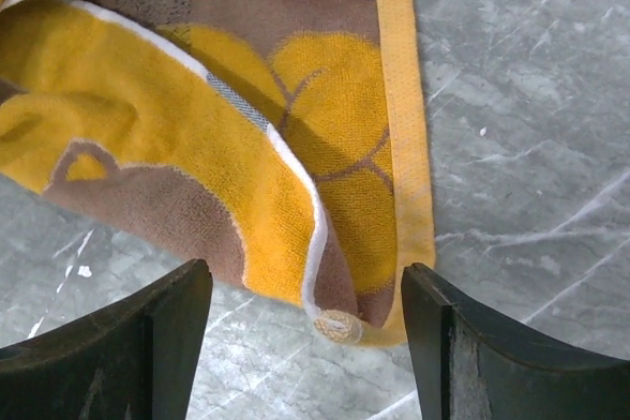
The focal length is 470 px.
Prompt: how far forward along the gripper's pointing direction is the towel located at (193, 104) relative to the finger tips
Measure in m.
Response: Estimated 0.108 m.

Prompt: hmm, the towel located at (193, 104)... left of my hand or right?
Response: Left.

